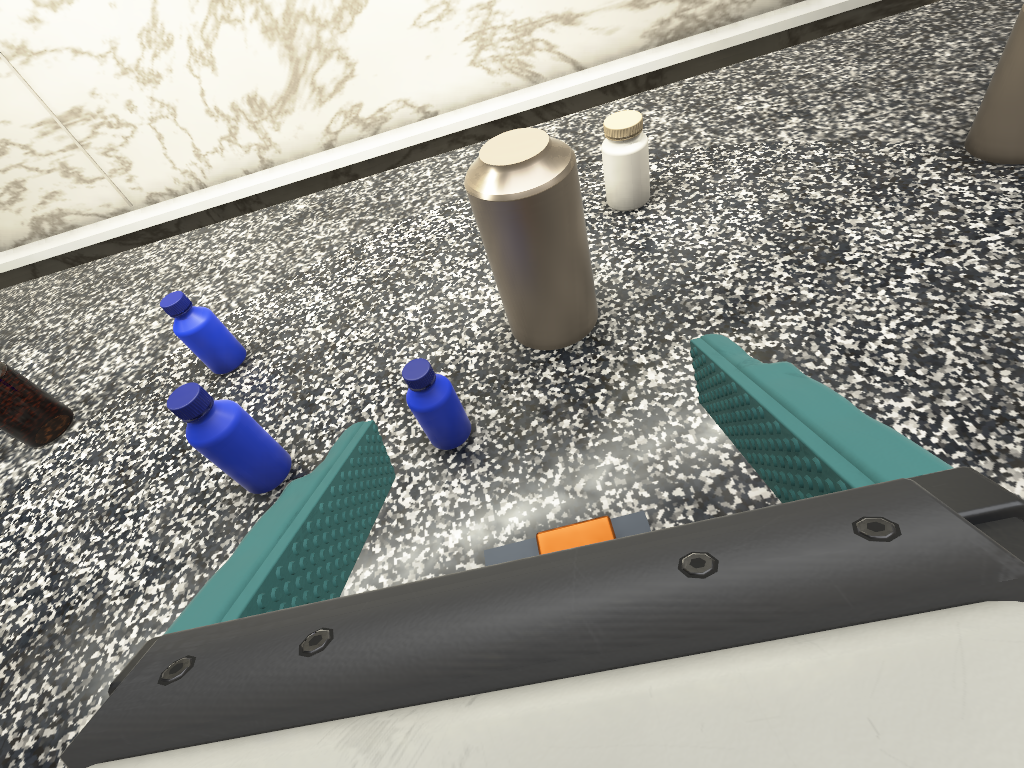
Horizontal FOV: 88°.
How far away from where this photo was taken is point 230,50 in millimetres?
812

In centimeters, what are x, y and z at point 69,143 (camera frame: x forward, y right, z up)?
(87.2, -72.7, 39.5)

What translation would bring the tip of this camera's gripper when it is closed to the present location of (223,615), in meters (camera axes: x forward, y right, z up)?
(-0.084, -0.063, -0.034)

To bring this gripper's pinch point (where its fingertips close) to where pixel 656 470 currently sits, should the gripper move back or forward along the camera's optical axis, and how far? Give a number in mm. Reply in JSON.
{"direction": "forward", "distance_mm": 229}

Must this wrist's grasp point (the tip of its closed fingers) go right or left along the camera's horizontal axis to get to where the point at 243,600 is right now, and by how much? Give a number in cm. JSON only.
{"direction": "left", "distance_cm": 6.1}

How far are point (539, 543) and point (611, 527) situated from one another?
0.160ft

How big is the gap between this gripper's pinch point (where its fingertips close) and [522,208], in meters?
0.260

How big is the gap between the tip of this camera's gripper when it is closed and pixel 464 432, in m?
0.286

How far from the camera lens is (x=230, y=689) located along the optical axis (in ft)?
0.218

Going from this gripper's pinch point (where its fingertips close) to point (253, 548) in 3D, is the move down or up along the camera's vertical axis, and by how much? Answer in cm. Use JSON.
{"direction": "down", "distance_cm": 2.8}

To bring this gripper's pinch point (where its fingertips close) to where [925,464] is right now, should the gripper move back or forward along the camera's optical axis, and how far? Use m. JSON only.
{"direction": "back", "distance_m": 0.099}

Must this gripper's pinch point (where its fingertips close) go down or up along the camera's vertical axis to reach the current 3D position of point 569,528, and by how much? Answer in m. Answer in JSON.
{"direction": "down", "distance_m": 0.087}

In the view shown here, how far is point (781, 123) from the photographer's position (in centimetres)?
68.3

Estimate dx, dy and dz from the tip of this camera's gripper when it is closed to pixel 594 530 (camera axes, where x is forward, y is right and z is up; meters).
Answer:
(0.165, 0.047, -0.087)

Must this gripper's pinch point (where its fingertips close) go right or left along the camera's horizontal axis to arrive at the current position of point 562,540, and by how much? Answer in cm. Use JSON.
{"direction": "right", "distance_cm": 2.5}

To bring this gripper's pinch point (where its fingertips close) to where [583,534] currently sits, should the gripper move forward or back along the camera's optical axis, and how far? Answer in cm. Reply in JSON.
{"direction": "forward", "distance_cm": 16.5}

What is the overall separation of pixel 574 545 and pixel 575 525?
1.4 cm

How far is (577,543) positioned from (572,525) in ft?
0.043

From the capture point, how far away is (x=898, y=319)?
0.451 m

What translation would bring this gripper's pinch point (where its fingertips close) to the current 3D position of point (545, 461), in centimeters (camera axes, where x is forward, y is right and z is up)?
(25.7, 2.0, -5.5)
